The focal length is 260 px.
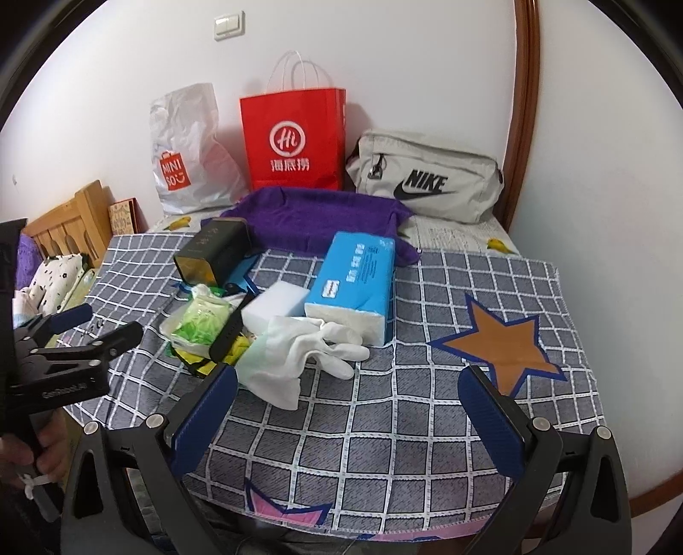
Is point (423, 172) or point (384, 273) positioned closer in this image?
point (384, 273)

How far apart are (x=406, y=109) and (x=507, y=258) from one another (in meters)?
0.461

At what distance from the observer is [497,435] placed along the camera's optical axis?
0.217 feet

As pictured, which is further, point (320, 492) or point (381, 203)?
point (381, 203)

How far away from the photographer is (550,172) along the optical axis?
46.1 centimetres

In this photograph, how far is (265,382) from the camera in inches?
8.86

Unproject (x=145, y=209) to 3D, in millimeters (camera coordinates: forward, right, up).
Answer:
(739, -760, 305)

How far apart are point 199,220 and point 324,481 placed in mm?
603

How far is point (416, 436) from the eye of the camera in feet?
0.709

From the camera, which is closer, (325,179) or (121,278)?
(121,278)

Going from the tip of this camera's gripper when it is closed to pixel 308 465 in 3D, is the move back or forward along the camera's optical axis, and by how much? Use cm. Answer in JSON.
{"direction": "forward", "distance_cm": 6.1}

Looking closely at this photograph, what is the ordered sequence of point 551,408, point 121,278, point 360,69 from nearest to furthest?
point 551,408 → point 121,278 → point 360,69

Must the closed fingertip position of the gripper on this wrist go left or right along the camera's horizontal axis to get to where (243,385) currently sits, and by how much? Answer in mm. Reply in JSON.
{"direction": "left", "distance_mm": 103}

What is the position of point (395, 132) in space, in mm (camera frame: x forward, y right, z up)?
(513, 110, 359)

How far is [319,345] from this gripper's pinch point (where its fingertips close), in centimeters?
12.4

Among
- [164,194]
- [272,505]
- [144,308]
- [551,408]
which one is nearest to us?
[272,505]

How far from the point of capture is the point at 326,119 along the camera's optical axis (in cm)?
47.8

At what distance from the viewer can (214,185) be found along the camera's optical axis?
53.9 cm

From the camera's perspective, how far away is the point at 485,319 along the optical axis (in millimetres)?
331

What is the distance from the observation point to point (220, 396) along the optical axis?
8.5 centimetres

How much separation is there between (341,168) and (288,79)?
0.300 metres

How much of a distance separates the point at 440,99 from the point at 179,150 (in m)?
0.663

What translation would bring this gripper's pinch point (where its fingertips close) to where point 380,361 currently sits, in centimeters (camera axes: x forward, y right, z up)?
(15.3, 3.7, -4.3)

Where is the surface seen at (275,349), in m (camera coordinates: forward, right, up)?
(0.238, -0.068, -0.056)

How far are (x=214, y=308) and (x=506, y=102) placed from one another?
84.7 cm

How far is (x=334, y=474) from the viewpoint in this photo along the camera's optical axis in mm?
185

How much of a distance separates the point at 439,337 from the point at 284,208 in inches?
17.38
